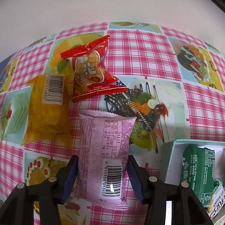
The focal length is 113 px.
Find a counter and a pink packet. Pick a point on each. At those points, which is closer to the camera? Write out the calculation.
Counter: at (145, 54), depth ≈ 14.6 cm
Pink packet: at (105, 154), depth ≈ 9.2 cm
Depths: 9.2 < 14.6
Closer to the camera: pink packet
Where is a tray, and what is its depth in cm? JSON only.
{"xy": [170, 158], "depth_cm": 8.7}
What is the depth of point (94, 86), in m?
0.133
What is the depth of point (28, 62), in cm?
19.7
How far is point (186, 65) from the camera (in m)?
0.130
